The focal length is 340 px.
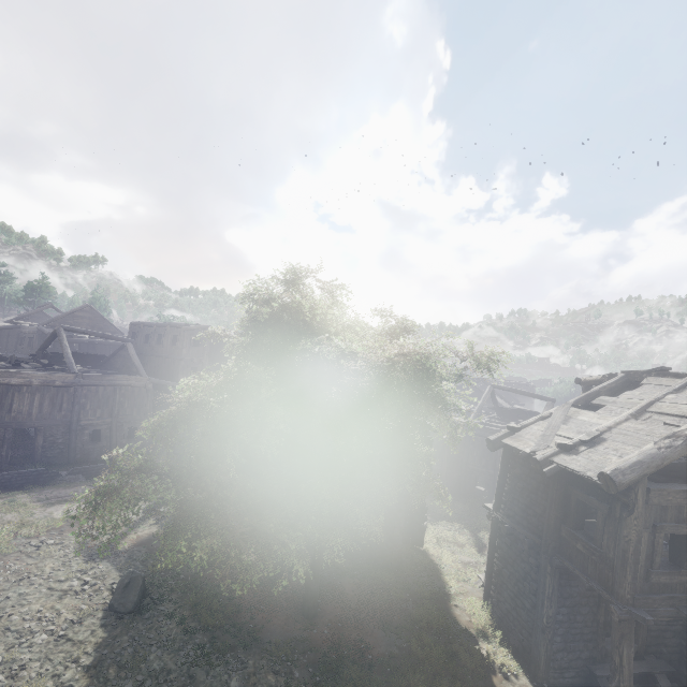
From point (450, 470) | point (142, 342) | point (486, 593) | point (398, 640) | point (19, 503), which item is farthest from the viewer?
point (142, 342)

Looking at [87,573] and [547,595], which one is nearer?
[547,595]

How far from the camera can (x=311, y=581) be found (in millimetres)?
11398

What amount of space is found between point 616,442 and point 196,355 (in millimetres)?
29608

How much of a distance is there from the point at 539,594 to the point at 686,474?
5461mm

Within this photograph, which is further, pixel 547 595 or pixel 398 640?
pixel 398 640

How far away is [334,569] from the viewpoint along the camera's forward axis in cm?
1455

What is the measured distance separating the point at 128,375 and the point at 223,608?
2192 cm

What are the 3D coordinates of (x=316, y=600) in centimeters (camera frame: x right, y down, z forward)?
(-91, 857, 1145)

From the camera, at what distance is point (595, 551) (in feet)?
30.3

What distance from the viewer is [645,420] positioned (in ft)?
34.7

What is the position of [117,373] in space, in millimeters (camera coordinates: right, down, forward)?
(-17679, 2310, 26875)

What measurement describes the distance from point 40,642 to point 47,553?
433 cm

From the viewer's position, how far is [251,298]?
8305 millimetres

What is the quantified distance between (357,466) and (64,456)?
22.5 m

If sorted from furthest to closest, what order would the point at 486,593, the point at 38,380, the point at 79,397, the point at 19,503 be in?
1. the point at 79,397
2. the point at 38,380
3. the point at 19,503
4. the point at 486,593

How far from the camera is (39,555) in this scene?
1234cm

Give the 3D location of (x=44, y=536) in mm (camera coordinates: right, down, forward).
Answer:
(-11885, 7660, 13656)

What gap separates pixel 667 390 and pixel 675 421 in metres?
2.19

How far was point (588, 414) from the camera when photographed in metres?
12.2

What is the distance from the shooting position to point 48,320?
3606cm

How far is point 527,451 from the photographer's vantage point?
37.6 ft

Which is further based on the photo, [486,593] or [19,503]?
[19,503]
